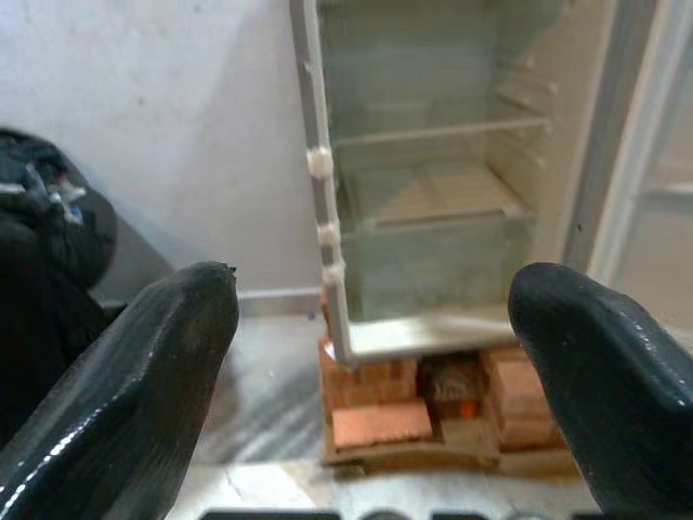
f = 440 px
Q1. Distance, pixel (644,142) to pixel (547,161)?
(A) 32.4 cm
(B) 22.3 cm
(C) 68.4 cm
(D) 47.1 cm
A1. (B)

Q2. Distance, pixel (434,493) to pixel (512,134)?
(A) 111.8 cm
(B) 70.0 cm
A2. (B)

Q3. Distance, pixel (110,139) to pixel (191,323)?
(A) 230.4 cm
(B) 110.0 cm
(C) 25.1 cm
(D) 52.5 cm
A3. (B)

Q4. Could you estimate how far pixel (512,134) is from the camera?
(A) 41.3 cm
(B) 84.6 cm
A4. (B)

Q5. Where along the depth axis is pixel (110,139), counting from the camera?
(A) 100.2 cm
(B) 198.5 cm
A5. (A)

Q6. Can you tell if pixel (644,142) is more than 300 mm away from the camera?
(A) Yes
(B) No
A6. (A)

